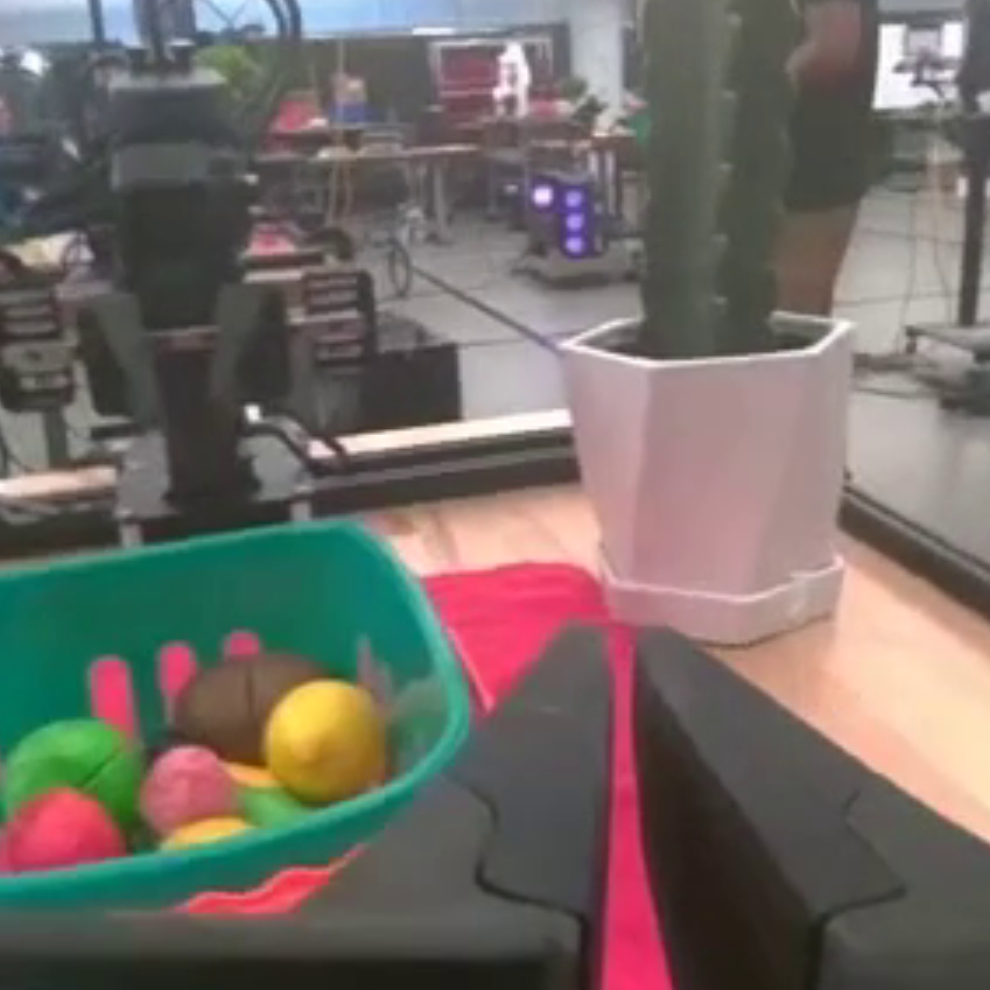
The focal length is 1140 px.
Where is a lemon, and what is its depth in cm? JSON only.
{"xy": [327, 722], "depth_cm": 39.1}
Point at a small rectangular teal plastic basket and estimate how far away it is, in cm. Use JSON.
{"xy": [29, 634], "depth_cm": 43.7}
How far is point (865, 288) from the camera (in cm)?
523.2
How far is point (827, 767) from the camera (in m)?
0.077
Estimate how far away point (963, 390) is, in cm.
433.1
